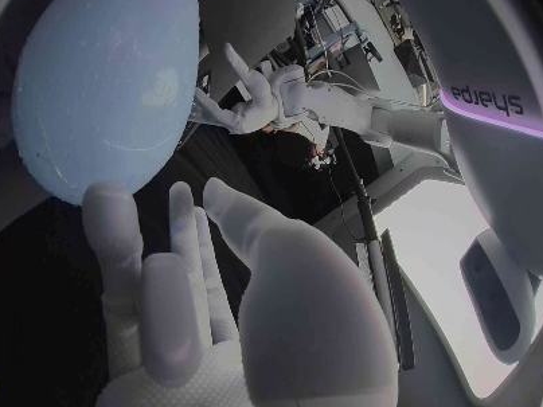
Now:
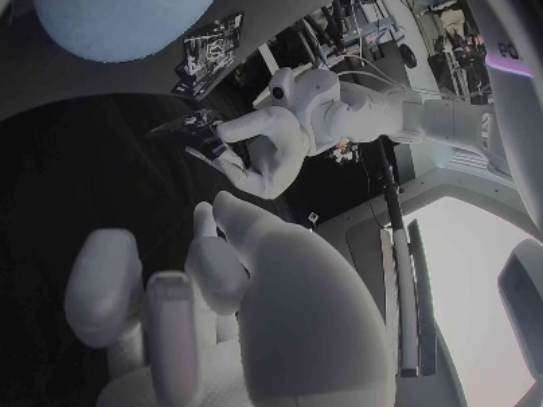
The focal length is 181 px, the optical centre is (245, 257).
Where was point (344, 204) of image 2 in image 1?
[328, 206]
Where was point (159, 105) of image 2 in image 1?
hidden
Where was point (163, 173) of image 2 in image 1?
[151, 220]
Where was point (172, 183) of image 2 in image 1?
[161, 227]
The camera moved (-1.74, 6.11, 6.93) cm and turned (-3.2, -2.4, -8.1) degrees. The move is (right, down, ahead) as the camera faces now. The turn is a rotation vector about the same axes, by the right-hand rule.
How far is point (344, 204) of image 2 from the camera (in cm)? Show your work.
In image 1: (328, 206)
Lens distortion: too large to triangulate
Depth: about 270.5 cm
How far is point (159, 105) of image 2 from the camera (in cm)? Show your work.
In image 1: hidden, so can't triangulate
Depth: about 87.8 cm
